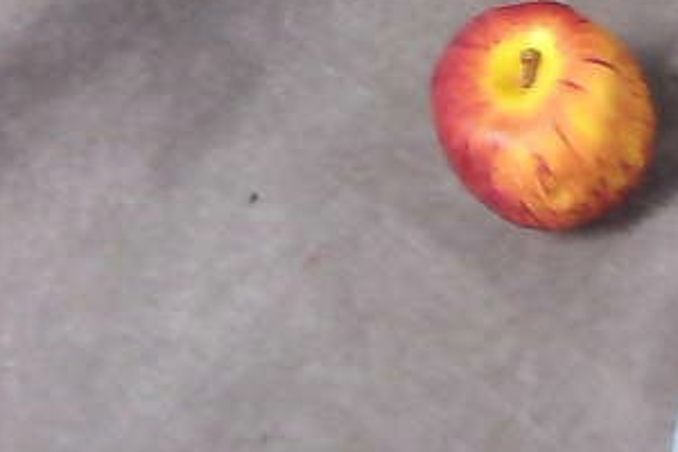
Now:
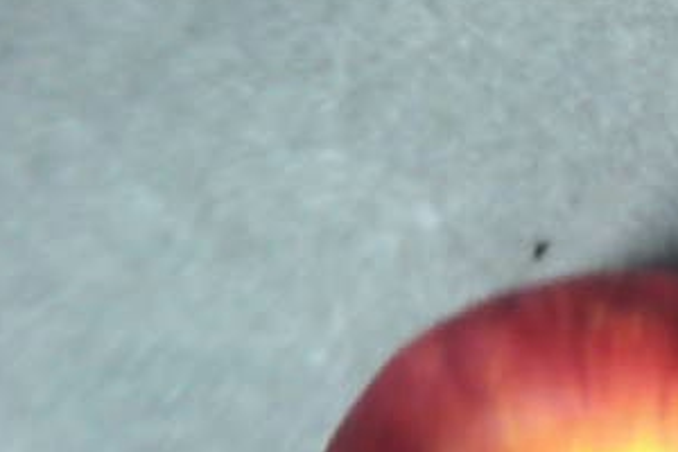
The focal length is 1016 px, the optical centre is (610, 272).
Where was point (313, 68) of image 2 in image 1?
[431, 29]
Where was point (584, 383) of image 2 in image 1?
[519, 14]
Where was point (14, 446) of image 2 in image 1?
[298, 192]
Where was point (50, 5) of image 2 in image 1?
[319, 26]
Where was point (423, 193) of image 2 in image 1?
hidden
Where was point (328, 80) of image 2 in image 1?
[437, 32]
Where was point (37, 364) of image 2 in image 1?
[309, 159]
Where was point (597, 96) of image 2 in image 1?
hidden
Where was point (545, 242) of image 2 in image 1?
hidden
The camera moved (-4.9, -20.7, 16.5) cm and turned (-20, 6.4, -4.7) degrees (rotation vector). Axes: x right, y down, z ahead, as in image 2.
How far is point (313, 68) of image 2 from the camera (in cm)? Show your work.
Same point in image 1: (431, 29)
Lens distortion: small
Without the rotation = (431, 29) rotated by (20, -6.4, 4.7) degrees = (310, -437)
Shift in y = -437 - 68 = -505 px
Pixels from centre = -437 - 272 = -709 px
Depth = (focal length * move down - pixels from centre * move ahead) / shift = (1016 * (-20.7) - (-709) * 16.5) / (-505) = (-21031.2 - (-11698.5)) / (-505) = -9332.7 / (-505) = 18.5 cm
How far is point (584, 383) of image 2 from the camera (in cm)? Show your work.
Same point in image 1: (519, 14)
Lens distortion: small
Without the rotation = (519, 14) rotated by (20, -6.4, 4.7) degrees = (418, -442)
Shift in y = -442 - 383 = -825 px
Pixels from centre = -442 - 272 = -714 px
Depth = (focal length * move down - pixels from centre * move ahead) / shift = (1016 * (-20.7) - (-714) * 16.5) / (-825) = (-21031.2 - (-11781)) / (-825) = -9250.2 / (-825) = 11.2 cm
